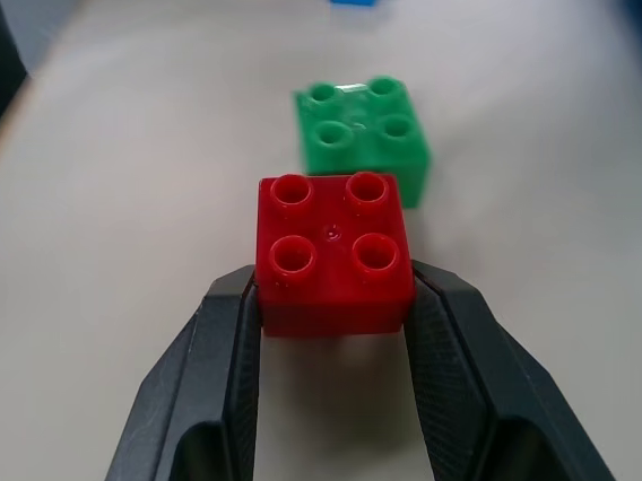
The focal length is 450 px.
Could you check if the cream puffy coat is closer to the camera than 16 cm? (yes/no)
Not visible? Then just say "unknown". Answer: unknown
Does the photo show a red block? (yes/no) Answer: yes
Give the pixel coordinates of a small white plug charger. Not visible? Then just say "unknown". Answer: unknown
